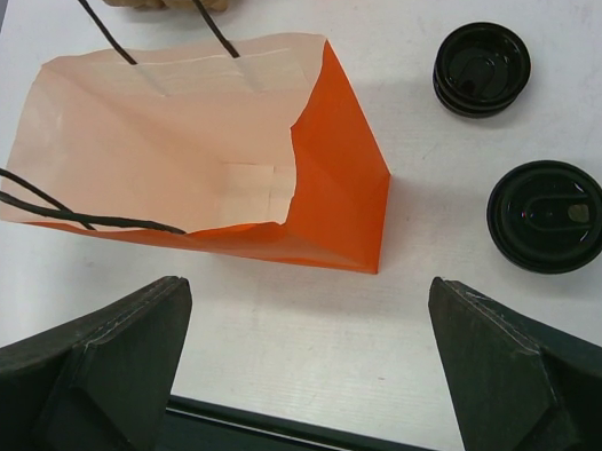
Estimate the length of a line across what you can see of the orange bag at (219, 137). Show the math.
Physical size: about 28.3 cm
Opposite edges: (23, 112), (382, 159)
Size in the image = sqrt((382 - 23)^2 + (159 - 112)^2) = 362 px
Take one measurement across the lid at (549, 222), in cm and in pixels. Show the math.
Physical size: about 8.5 cm
Opposite edges: (549, 161), (549, 273)
Size in the image = 273 - 161 = 112 px
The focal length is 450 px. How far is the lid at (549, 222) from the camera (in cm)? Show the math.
Distance = focal length * physical size / size in the image = 450 * 8.5 / 112 = 34.2 cm
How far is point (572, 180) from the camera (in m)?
0.332
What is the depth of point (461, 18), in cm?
50.2
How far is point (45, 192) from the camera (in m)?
0.317
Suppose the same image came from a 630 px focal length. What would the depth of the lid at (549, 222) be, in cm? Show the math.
Distance = focal length * physical size / size in the image = 630 * 8.5 / 112 = 47.8 cm
